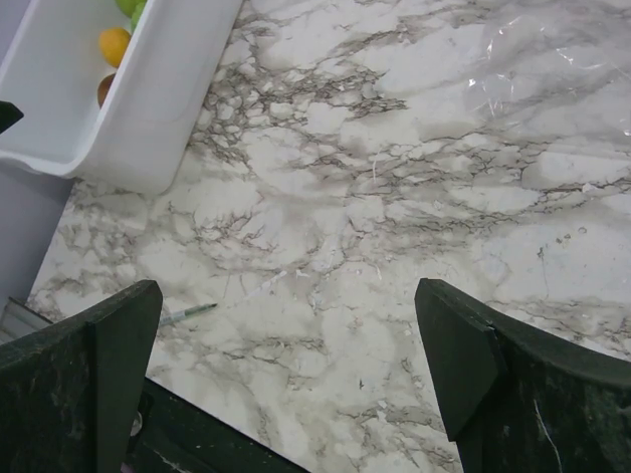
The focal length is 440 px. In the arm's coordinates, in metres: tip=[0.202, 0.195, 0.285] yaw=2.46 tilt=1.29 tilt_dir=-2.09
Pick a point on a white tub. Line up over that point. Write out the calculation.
White tub: at (118, 144)
Spot straight below the gripper: (456, 355)
Offset right in the picture ~ -0.322 m
Offset up in the picture ~ 0.245 m
Picture right, in the arm's axes = (cos(yaw), sin(yaw)) = (cos(2.46), sin(2.46)) = (-0.777, 0.630)
Picture up, in the arm's axes = (-sin(yaw), cos(yaw)) = (-0.630, -0.777)
Move = offset right * picture right + offset up * picture up = -0.322 * (-0.777, 0.630) + 0.245 * (-0.630, -0.777) = (0.096, -0.393) m
Target = tip + move = (0.202, 0.195) + (0.096, -0.393) = (0.298, -0.198) m
Length of the move = sqrt(0.096**2 + (-0.393)**2) = 0.405 m
Already lined up (within 0.02 m)? 0.405 >= 0.02, so no
